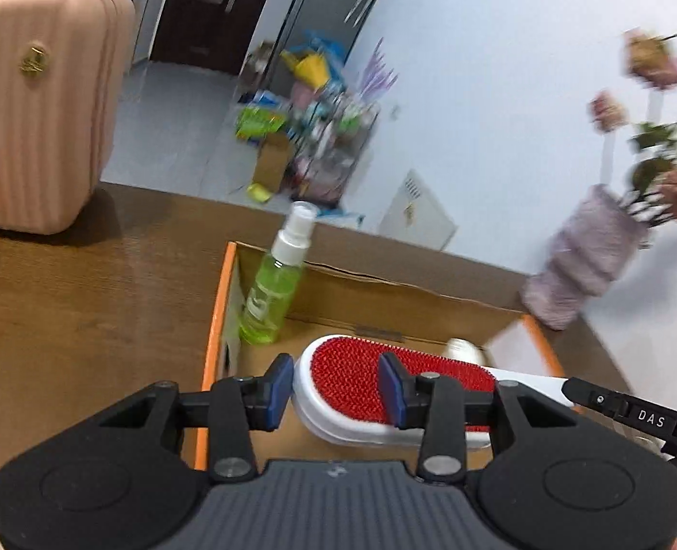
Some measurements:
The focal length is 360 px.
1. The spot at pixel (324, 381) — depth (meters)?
Roughly 0.138 m from the viewpoint.
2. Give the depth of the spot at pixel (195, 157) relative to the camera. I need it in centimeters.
203.7 cm from the camera.
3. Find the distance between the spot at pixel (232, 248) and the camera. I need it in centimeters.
26.4 cm or so.
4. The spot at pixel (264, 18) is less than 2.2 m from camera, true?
No
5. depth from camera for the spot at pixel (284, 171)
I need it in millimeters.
I'd estimate 1946 mm.
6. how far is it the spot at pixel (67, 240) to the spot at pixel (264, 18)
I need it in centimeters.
Around 433.7 cm, point to point.
